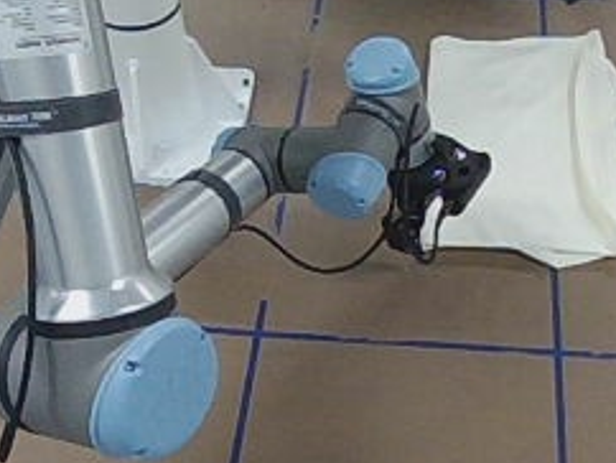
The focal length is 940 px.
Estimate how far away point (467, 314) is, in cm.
127.6
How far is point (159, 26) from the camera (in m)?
1.279
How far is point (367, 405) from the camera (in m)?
1.191
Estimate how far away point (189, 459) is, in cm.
114.8
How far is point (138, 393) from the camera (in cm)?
70.3
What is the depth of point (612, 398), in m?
1.198
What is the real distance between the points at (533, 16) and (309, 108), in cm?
45.9
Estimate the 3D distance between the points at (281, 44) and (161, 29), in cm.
37.3
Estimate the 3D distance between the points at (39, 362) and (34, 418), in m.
0.056
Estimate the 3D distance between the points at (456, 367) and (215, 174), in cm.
41.0
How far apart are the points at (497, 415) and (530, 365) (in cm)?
9.3
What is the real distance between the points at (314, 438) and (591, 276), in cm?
46.2
